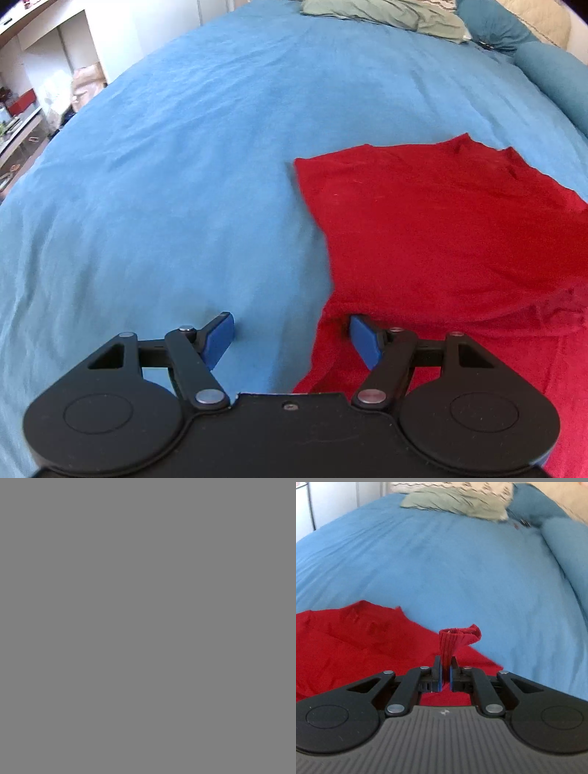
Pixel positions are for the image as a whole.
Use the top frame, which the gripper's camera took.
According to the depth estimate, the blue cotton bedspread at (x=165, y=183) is twenty-one centimetres from the camera.
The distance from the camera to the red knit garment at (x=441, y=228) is seventeen centimetres.
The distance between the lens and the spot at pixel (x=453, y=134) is twenty-seven centimetres.
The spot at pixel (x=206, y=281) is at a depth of sixteen centimetres.
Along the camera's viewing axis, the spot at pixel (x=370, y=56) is forty-one centimetres out.
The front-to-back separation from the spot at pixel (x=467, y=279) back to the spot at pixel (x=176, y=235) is three centimetres.
